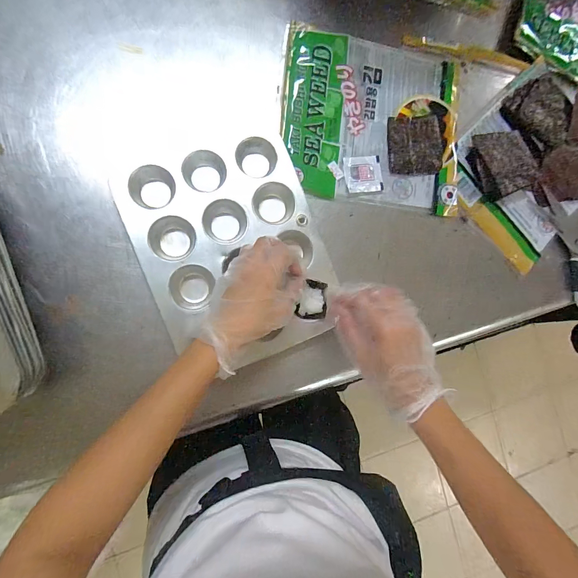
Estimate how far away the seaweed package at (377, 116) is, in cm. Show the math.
Edge pixels: (290, 23), (454, 215)
Physical size ≈ 30.8 cm
Apparent size = √((454 - 290)² + (215 - 23)²) = 253 px
Focal length ≈ 330 px
Distance = focal length · physical size / apparent size = 330 · 30.8 / 253 = 40.2 cm
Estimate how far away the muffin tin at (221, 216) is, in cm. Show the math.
Edge pixels: (159, 139), (249, 365)
Physical size ≈ 26.5 cm
Apparent size = √((249 - 159)² + (365 - 139)²) = 243 px
Distance = focal length · physical size / apparent size = 330 · 26.5 / 243 = 36.0 cm
